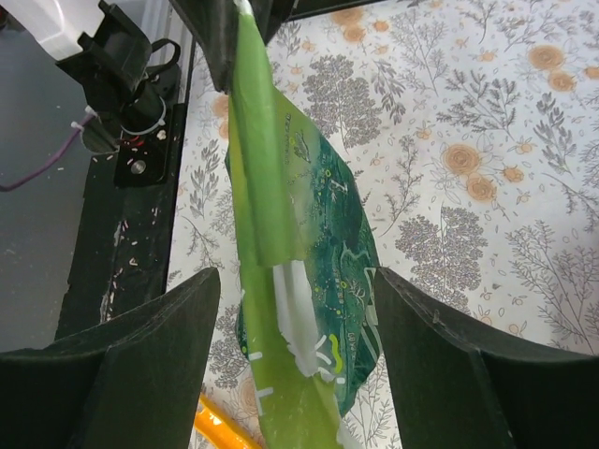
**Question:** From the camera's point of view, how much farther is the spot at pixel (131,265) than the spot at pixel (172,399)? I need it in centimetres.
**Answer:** approx. 32.7 centimeters

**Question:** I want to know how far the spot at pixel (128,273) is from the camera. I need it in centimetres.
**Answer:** approx. 42.0 centimeters

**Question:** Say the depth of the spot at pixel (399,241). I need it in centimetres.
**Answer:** approx. 38.4 centimeters

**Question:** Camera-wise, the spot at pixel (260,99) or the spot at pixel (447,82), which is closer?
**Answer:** the spot at pixel (260,99)

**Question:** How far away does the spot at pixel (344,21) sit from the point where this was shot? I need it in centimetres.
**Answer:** approx. 52.0 centimeters

